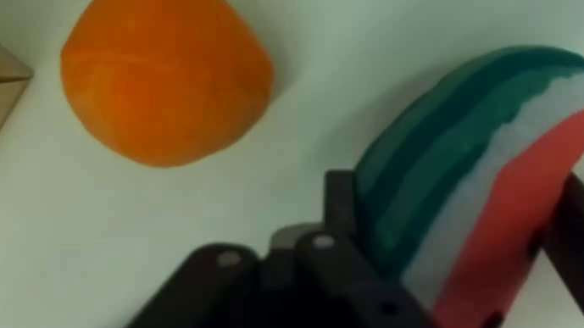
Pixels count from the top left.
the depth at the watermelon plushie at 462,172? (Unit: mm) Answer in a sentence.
The estimated depth of the watermelon plushie at 462,172 from the camera is 135 mm.
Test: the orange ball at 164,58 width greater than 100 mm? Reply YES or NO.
NO
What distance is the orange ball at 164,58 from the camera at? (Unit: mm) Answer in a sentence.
From the lens, the orange ball at 164,58 is about 152 mm away.
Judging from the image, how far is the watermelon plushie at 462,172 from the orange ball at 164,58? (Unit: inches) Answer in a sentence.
The straight-line distance between the watermelon plushie at 462,172 and the orange ball at 164,58 is 3.0 in.
